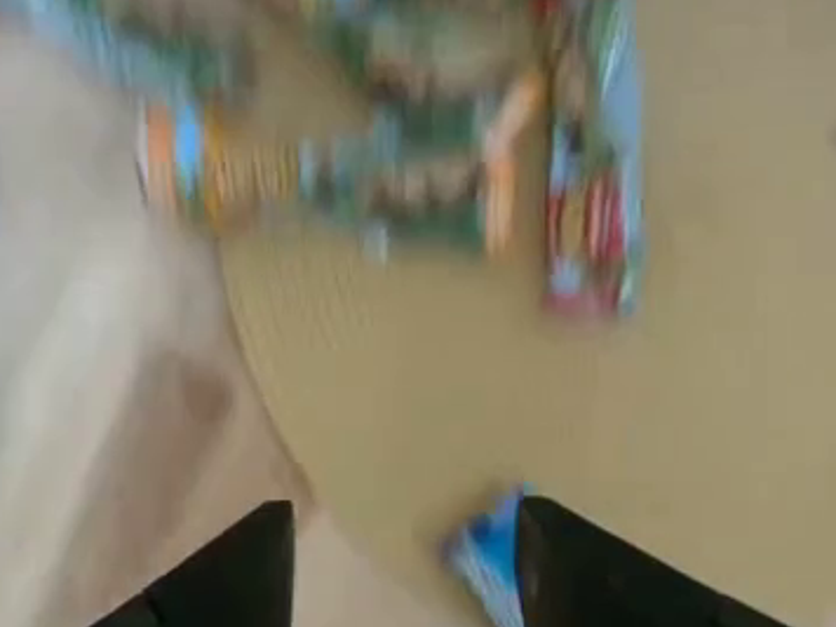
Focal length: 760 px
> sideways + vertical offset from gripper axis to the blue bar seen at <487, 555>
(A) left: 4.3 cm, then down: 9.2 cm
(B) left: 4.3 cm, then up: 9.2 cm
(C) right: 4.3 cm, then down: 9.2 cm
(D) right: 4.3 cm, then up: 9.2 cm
C
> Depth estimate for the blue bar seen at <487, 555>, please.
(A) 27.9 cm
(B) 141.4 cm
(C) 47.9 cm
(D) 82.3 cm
A
